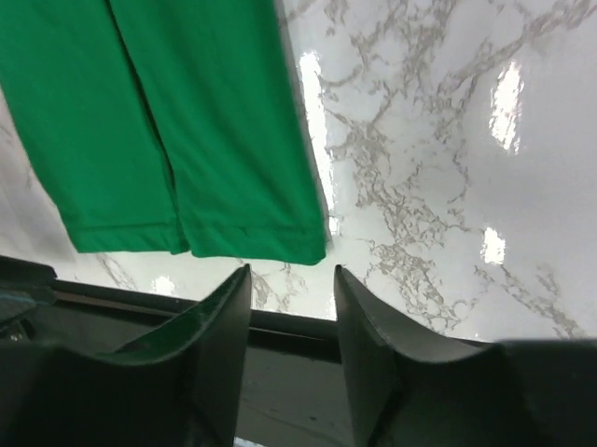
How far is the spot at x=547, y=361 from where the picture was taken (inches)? 1.3 inches
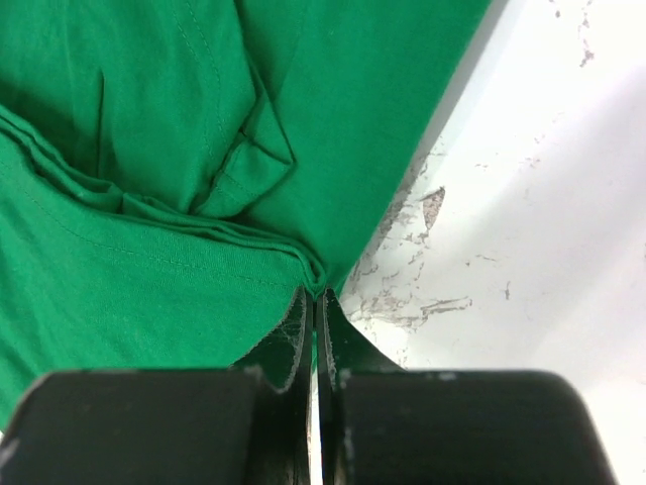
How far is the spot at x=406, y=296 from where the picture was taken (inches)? 6.0 inches
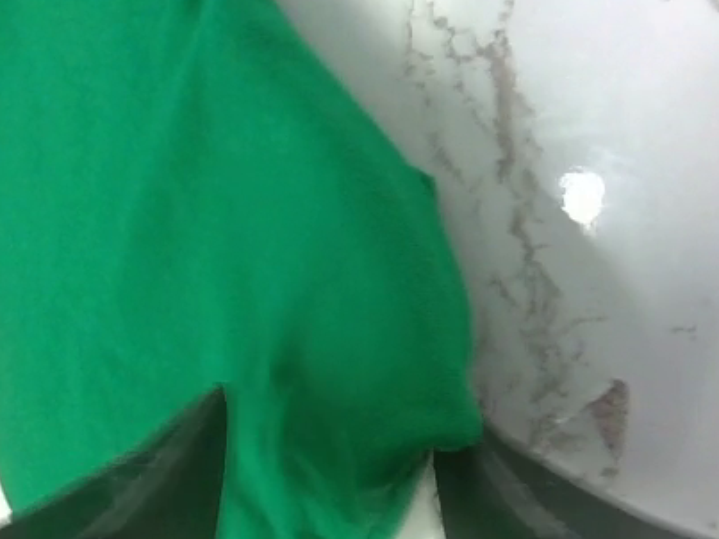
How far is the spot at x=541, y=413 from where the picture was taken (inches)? 5.5 inches
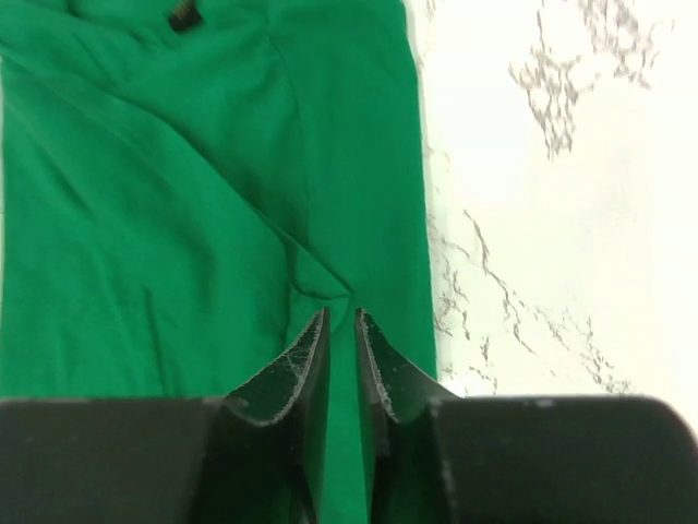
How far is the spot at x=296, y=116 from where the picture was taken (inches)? 7.7 inches
